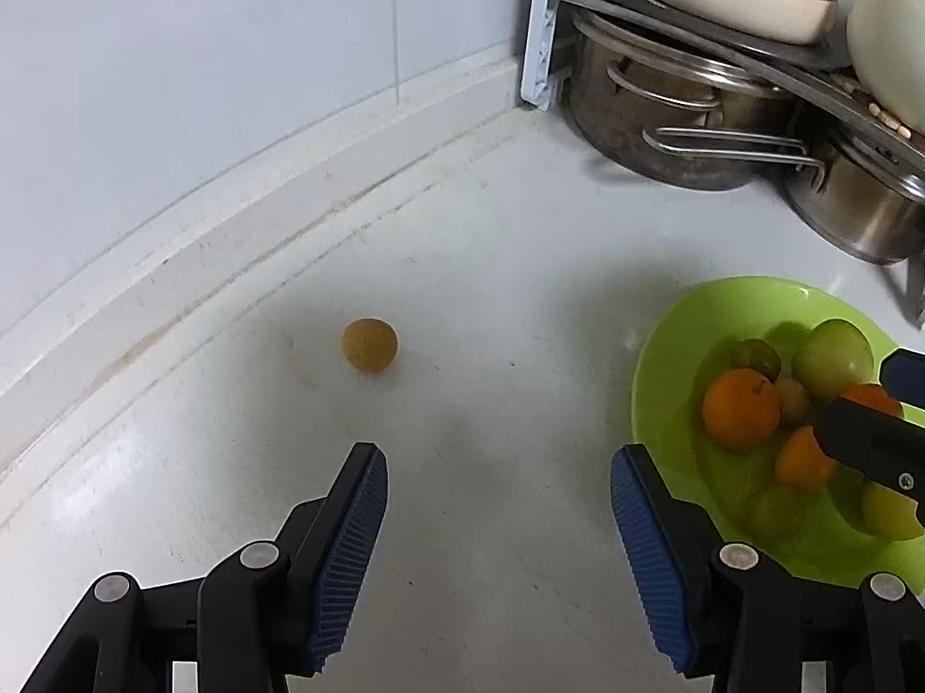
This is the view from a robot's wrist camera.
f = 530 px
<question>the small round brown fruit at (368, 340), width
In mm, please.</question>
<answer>about 29mm</answer>
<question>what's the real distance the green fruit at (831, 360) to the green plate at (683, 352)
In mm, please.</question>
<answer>about 84mm</answer>
